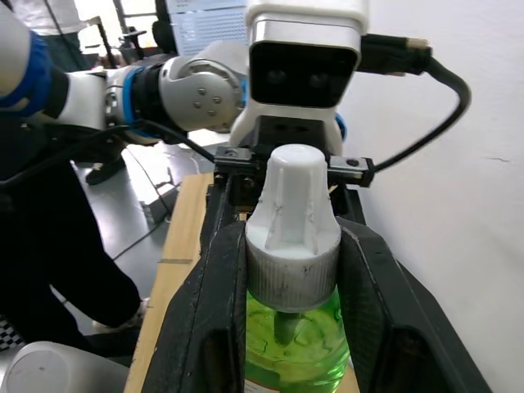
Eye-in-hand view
For the white cap at (291, 228), the width is 25 mm.
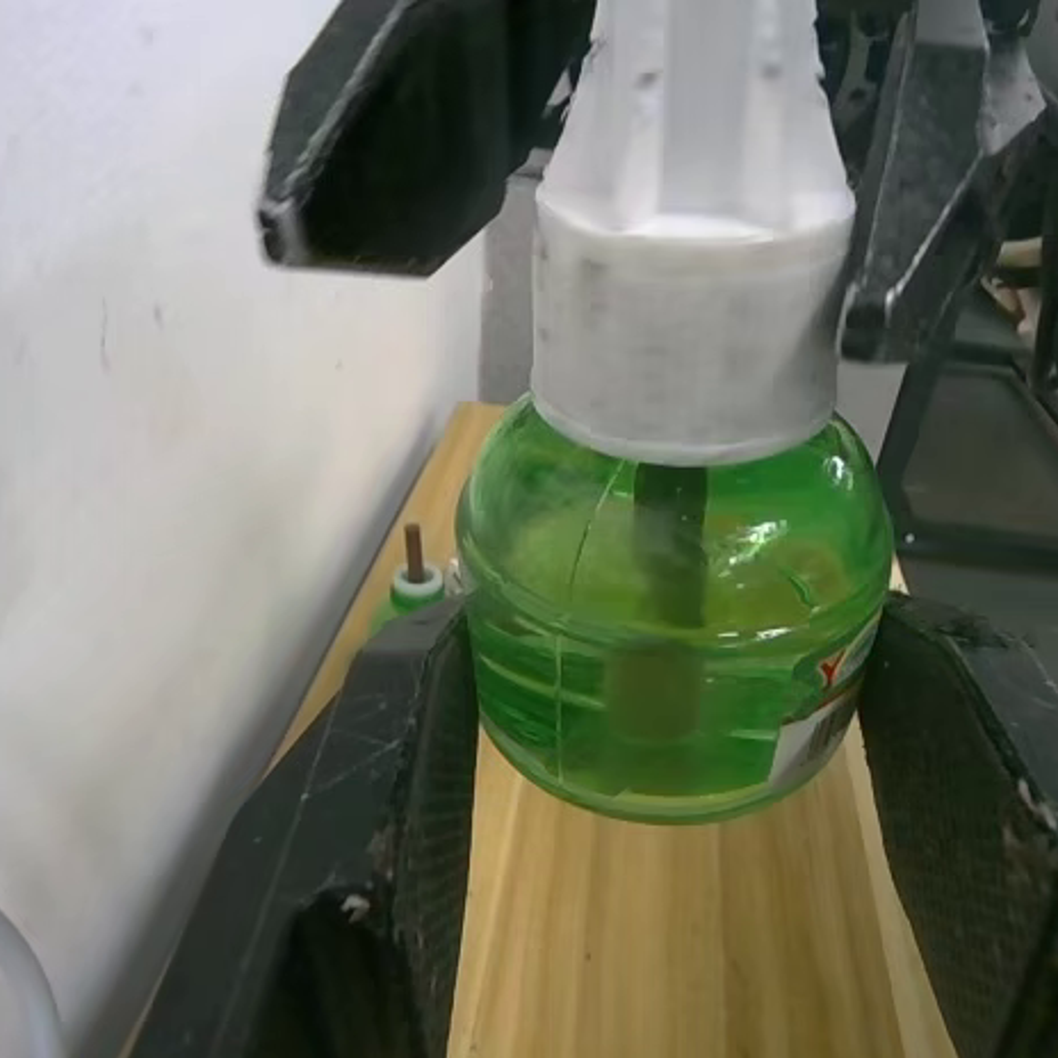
For the green bottle at (673, 621), the width is 38 mm.
